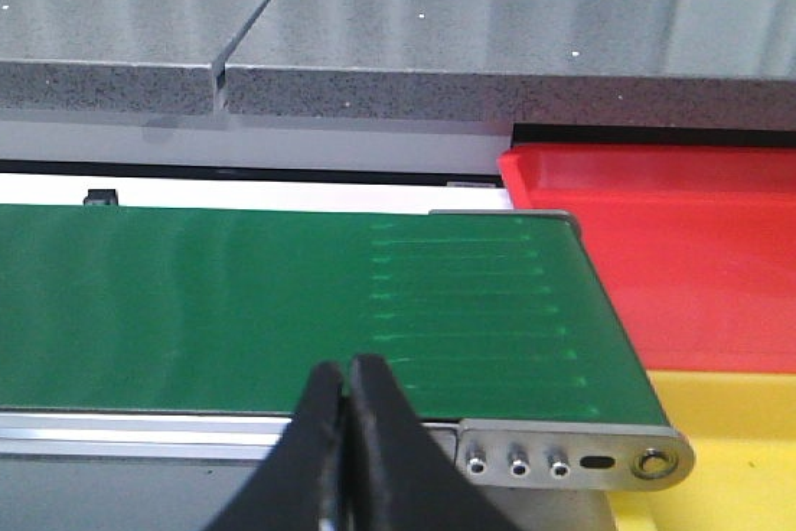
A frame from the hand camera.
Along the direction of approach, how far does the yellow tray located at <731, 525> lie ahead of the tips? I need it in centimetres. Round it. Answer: 13 centimetres.
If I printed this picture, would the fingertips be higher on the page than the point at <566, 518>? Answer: Yep.
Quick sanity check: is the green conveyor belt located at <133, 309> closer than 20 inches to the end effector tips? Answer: Yep.
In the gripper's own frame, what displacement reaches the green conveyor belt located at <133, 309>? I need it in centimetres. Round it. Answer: You'd move 9 centimetres left, 7 centimetres down and 17 centimetres forward.
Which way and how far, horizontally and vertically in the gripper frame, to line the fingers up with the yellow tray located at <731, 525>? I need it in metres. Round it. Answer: The sideways and vertical offset from the gripper's axis to the yellow tray located at <731, 525> is 0.15 metres right and 0.15 metres down.
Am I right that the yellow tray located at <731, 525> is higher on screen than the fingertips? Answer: Nope.
